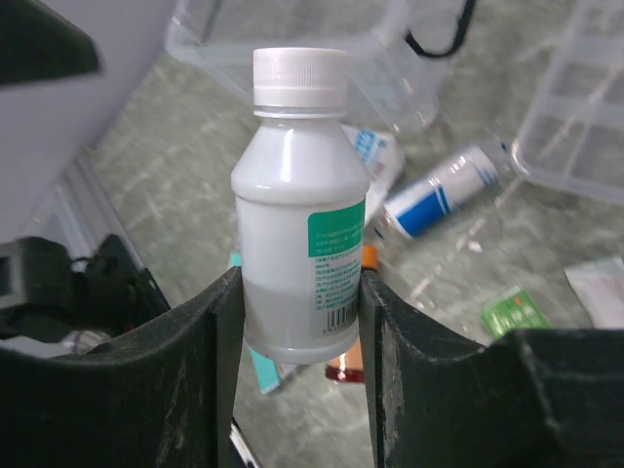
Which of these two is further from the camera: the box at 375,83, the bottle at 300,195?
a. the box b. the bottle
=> a
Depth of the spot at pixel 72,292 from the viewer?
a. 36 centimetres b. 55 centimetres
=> a
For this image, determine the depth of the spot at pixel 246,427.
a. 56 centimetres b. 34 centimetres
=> b
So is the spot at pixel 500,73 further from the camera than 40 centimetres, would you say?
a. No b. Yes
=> a
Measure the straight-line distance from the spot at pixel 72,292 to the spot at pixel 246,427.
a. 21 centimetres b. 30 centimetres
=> a
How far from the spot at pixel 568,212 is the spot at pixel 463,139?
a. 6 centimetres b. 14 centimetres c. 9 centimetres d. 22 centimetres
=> c
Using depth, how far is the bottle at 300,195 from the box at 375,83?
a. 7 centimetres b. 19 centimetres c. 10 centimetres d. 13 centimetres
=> b
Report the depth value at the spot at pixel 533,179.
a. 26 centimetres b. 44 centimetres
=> a
